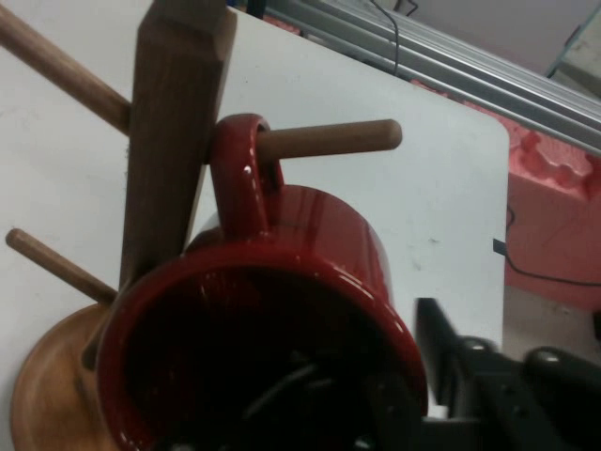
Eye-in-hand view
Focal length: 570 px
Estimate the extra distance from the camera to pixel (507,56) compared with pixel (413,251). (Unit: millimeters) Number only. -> 559
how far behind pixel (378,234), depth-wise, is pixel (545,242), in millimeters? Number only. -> 695
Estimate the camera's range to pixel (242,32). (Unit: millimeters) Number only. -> 693
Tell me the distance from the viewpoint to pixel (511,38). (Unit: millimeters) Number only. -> 1091
